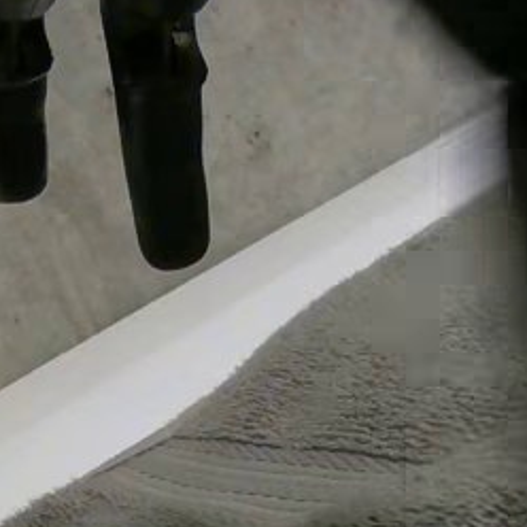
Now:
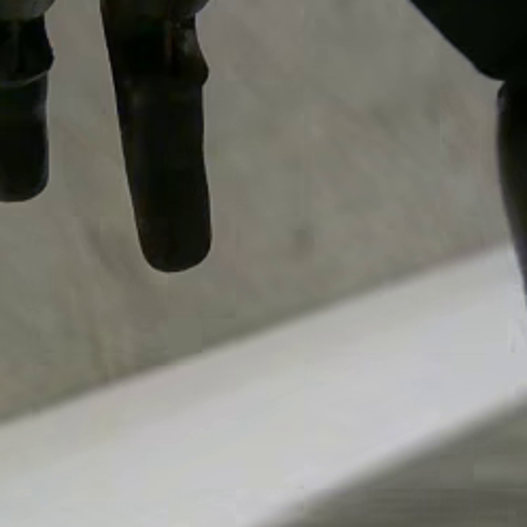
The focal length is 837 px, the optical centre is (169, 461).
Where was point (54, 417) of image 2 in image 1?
[33, 381]
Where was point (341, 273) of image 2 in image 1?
[309, 174]
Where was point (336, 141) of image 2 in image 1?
[277, 27]
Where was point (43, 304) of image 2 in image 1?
out of view
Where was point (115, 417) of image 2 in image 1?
[110, 359]
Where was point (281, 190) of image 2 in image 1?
[229, 90]
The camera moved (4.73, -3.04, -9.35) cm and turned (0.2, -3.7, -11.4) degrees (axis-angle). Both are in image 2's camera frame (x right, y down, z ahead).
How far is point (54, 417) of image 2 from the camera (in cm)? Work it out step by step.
Match in image 1: (33, 381)
Lens distortion: small
With the camera's turn undone = (33, 381) rotated by (-0.2, 3.7, 11.4) degrees = (106, 365)
Parallax in x = 106 - 54 = 52 px
Pixels from centre = 106 - 169 = -63 px
Depth = (focal length * move right - pixels from centre * move ahead) / parallax = (837 * 4.73 - (-63) * (-9.35)) / 52 = (3959.01 - 589.05) / 52 = 3369.96 / 52 = 64.8 cm
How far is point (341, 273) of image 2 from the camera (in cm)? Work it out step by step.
Match in image 1: (309, 174)
Lens distortion: small
With the camera's turn undone = (309, 174) rotated by (-0.2, 3.7, 11.4) degrees = (420, 212)
Parallax in x = 420 - 341 = 79 px
Pixels from centre = 420 - 169 = 251 px
Depth = (focal length * move right - pixels from centre * move ahead) / parallax = (837 * 4.73 - 251 * (-9.35)) / 79 = (3959.01 - (-2346.85)) / 79 = 6305.86 / 79 = 79.8 cm
